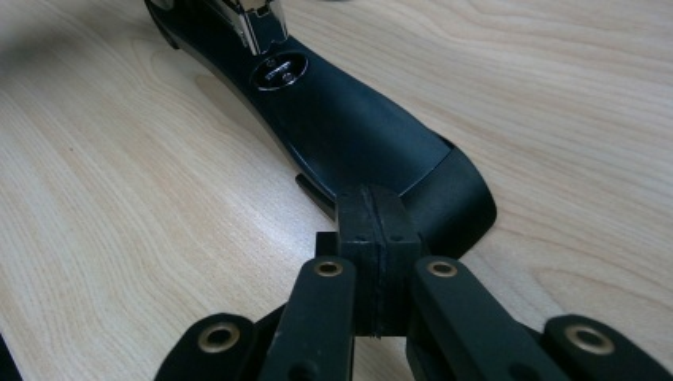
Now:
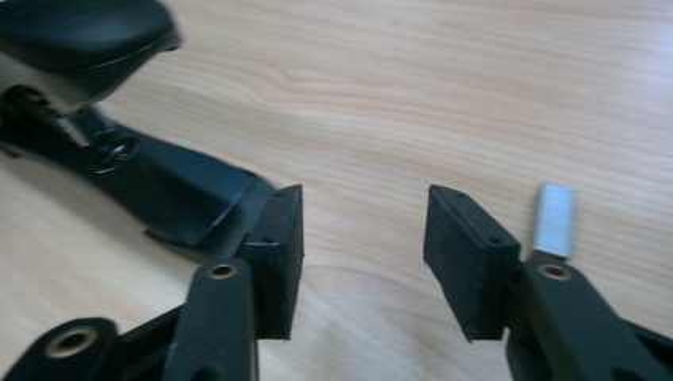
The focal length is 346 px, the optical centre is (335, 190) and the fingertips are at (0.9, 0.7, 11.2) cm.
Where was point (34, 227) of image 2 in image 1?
[182, 152]
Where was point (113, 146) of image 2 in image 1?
[280, 61]
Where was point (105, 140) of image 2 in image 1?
[275, 51]
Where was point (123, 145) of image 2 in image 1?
[289, 61]
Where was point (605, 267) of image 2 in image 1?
out of view
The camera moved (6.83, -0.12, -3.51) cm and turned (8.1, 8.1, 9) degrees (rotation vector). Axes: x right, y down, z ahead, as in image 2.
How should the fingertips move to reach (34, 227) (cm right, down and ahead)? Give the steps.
In image 1: (182, 152)
Lens distortion: small
Without the rotation = (182, 152) rotated by (-8.1, -8.1, -9) degrees = (119, 230)
Shift in x = 119 - 34 = 85 px
Pixels from centre = 119 - 335 = -216 px
Depth = (focal length × move right - pixels from centre × move ahead) / shift = (346 × 6.83 - (-216) × (-3.51)) / 85 = (2363.18 - 758.16) / 85 = 1605.02 / 85 = 18.9 cm
Right of the camera ≈ -16.7 cm
Down from the camera ≈ 2.1 cm
From the fingertips = (right, down, depth) - fingertips = (-16.7, 2.1, 18.9) - (0.9, 0.7, 11.2) = (-17.6, 1.4, 7.7) cm
Between the fingers? no
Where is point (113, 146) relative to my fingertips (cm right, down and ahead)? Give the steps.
In image 1: (280, 61)
Lens distortion: small
Without the rotation = (280, 61) rotated by (-8.1, -8.1, -9) degrees = (216, 124)
Shift in x = 216 - 113 = 103 px
Pixels from centre = 216 - 335 = -119 px
Depth = (focal length × move right - pixels from centre × move ahead) / shift = (346 × 6.83 - (-119) × (-3.51)) / 103 = (2363.18 - 417.69) / 103 = 1945.49 / 103 = 18.9 cm
Right of the camera = (x - centre x) × depth / focal length = (113 - 335) × 18.9 / 346 = -12.1 cm
Down from the camera = (y - centre y) × depth / focal length = (146 - 190) × 18.9 / 346 = -2.4 cm
From the fingertips = (right, down, depth) - fingertips = (-12.1, -2.4, 18.9) - (0.9, 0.7, 11.2) = (-13.0, -3.1, 7.7) cm
Between the fingers? no
